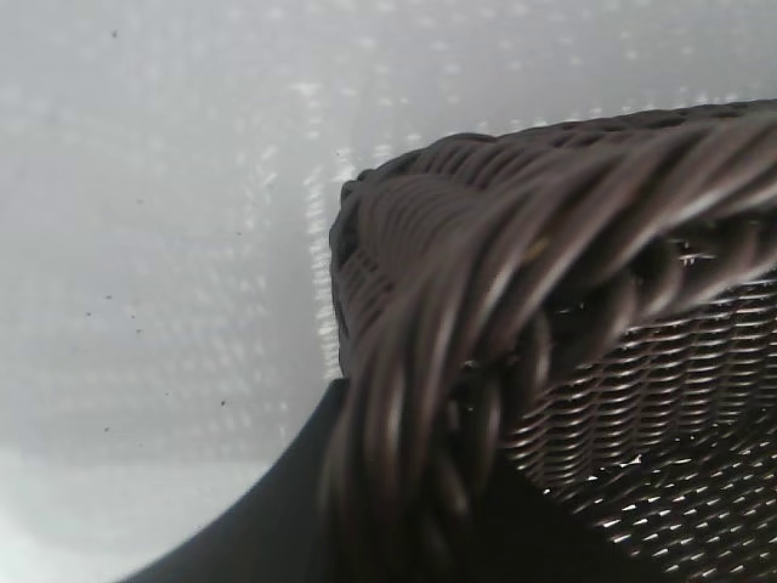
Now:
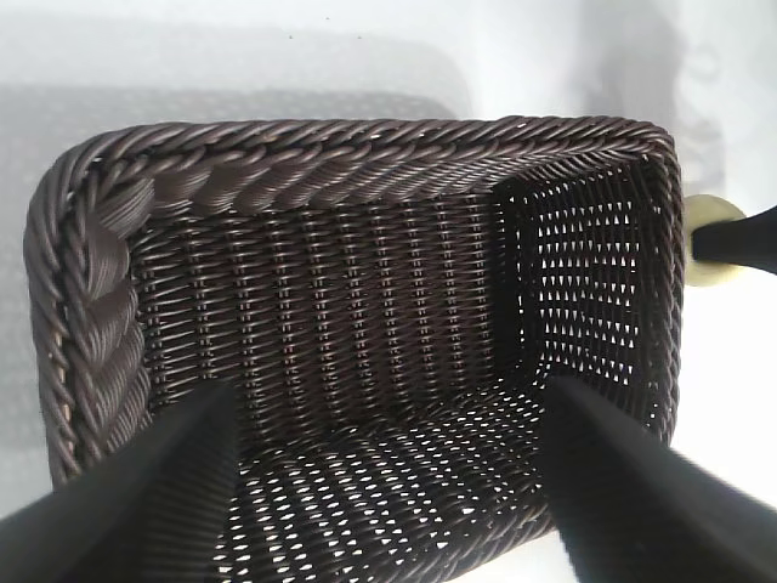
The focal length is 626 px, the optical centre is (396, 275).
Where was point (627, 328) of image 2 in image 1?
out of view
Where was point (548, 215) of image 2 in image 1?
out of view
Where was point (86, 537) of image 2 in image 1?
on the gripper
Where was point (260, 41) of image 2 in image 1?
out of view
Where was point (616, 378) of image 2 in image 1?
out of view
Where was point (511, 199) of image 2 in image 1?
out of view
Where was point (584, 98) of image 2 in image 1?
out of view
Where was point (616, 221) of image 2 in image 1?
out of view
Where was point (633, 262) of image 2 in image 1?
out of view
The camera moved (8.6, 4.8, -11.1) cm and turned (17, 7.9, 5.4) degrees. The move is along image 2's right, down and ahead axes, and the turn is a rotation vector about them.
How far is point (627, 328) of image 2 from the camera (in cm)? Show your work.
Same point in image 1: out of view, so can't triangulate
Depth by eye ≈ 31.6 cm
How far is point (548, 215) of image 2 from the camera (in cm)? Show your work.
Same point in image 1: out of view, so can't triangulate
Depth by eye ≈ 34.3 cm
